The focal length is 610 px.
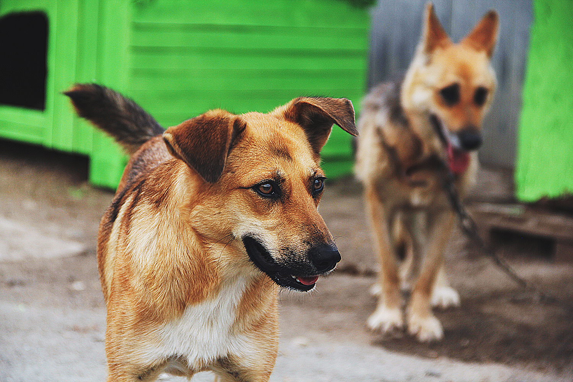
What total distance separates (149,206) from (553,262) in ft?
13.8

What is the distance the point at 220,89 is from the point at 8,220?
2.65 meters

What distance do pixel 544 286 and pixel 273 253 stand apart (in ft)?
11.6

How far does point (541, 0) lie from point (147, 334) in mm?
5056

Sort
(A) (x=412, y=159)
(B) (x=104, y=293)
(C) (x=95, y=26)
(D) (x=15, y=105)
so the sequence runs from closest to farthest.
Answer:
(B) (x=104, y=293), (A) (x=412, y=159), (C) (x=95, y=26), (D) (x=15, y=105)

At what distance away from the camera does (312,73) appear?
298 inches

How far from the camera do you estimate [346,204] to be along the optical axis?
7012mm

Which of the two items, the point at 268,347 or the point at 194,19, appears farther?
the point at 194,19

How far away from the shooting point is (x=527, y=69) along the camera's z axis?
5898 millimetres

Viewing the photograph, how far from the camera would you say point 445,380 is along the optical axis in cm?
339

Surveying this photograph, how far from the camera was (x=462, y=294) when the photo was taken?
4.89 metres

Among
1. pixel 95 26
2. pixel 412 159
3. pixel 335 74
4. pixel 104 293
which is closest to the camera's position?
pixel 104 293

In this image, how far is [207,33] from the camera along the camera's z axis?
6691 millimetres

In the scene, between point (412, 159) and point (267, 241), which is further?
point (412, 159)

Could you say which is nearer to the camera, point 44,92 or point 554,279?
point 554,279

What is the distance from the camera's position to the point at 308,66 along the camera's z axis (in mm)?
7527

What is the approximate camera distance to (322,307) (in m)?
4.46

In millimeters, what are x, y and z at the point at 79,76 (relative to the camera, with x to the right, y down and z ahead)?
(-2302, -1275, 6754)

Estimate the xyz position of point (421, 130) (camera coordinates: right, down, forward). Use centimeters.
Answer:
(96, -43, 432)

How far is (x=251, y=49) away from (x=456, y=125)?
356 centimetres

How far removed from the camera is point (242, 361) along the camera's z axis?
220 centimetres

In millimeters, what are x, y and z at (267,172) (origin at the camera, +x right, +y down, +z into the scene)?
(-63, -60, 2016)

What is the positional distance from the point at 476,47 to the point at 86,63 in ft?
14.0
